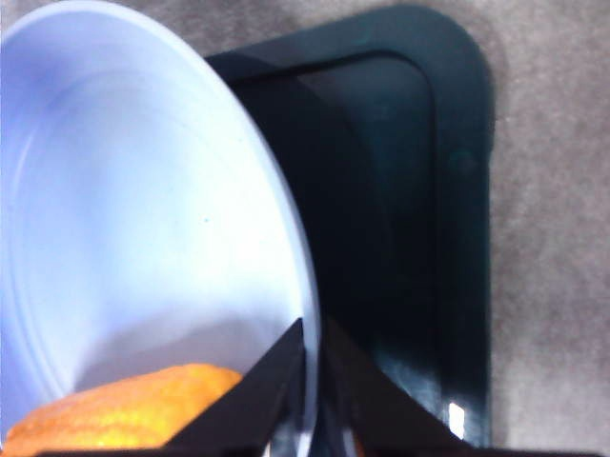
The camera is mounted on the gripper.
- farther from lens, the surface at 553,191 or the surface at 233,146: the surface at 233,146
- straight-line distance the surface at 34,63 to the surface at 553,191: 17.3 centimetres
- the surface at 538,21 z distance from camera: 10.2 centimetres
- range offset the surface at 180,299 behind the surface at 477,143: 5.1 centimetres
